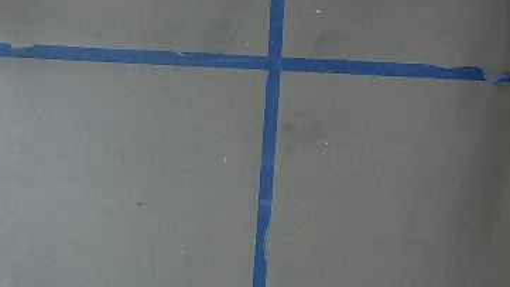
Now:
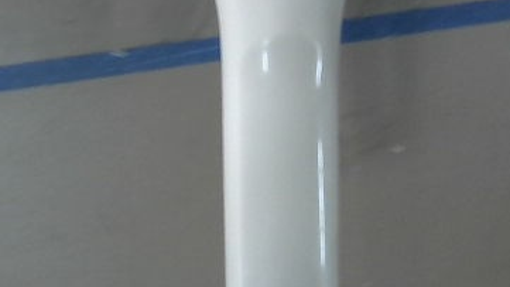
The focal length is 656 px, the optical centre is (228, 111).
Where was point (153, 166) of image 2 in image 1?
[185, 122]
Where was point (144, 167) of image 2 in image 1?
[180, 122]
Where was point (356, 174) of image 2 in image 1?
[300, 153]
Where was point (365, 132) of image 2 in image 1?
[308, 127]
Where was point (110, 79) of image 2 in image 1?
[173, 67]
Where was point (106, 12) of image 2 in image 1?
[178, 31]
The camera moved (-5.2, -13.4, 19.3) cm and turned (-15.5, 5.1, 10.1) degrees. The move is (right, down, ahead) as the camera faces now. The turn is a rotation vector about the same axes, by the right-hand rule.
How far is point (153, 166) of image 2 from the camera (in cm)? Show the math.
Match in image 1: (185, 122)
Lens distortion: small
Corrected for the turn = (185, 122) rotated by (15.5, -5.1, -10.1) degrees = (110, -46)
Parallax in y = -46 − 166 = -212 px
Pixels from centre = -46 − 111 = -157 px
Depth = (focal length × move down − pixels from centre × move ahead) / parallax = (656 × (-13.4) − (-157) × 19.3) / (-212) = (-8790.4 − (-3030.1)) / (-212) = -5760.3 / (-212) = 27.2 cm
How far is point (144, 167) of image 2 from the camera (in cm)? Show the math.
Match in image 1: (180, 122)
Lens distortion: small
Corrected for the turn = (180, 122) rotated by (15.5, -5.1, -10.1) degrees = (105, -45)
Parallax in y = -45 − 167 = -212 px
Pixels from centre = -45 − 111 = -156 px
Depth = (focal length × move down − pixels from centre × move ahead) / parallax = (656 × (-13.4) − (-156) × 19.3) / (-212) = (-8790.4 − (-3010.8)) / (-212) = -5779.6 / (-212) = 27.3 cm
